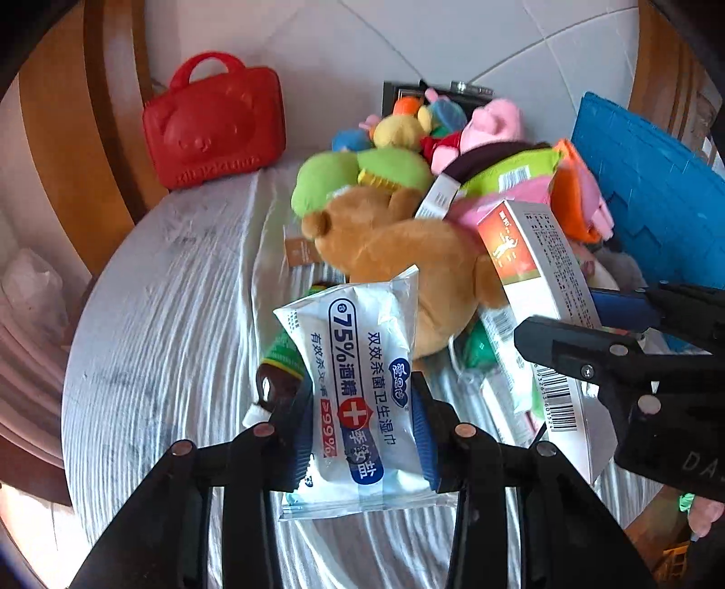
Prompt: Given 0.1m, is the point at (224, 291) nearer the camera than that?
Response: no

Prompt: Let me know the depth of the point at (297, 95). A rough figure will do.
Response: 0.49m

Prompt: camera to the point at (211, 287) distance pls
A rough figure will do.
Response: 0.30m

